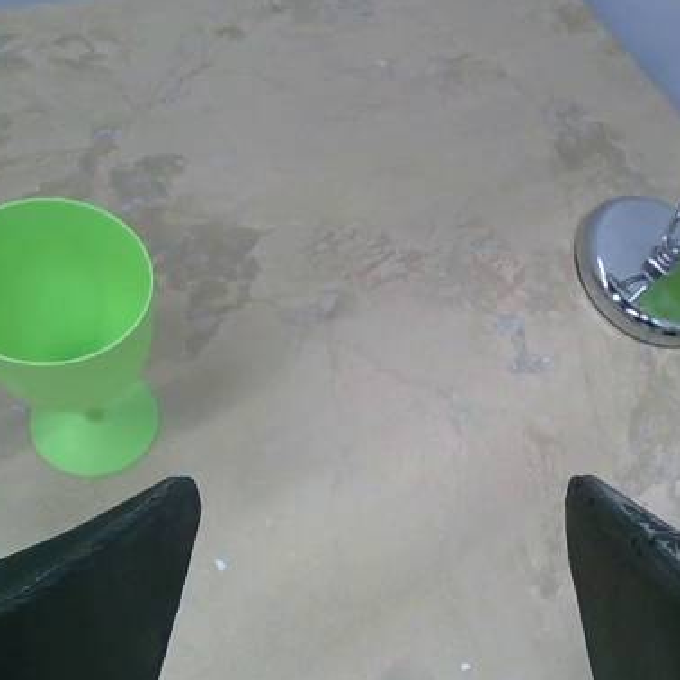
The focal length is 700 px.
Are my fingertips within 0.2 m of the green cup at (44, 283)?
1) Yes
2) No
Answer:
2)
